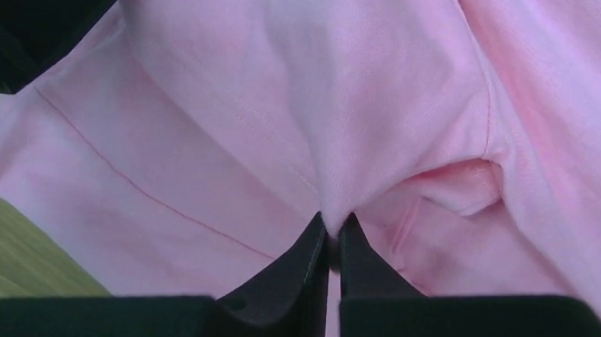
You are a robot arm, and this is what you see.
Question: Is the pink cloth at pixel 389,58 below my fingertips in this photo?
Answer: No.

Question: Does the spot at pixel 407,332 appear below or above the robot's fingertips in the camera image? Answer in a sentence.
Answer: In the camera image, the spot at pixel 407,332 is below the robot's fingertips.

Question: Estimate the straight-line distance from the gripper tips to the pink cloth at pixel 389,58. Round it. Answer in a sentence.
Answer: It measures 6 centimeters.

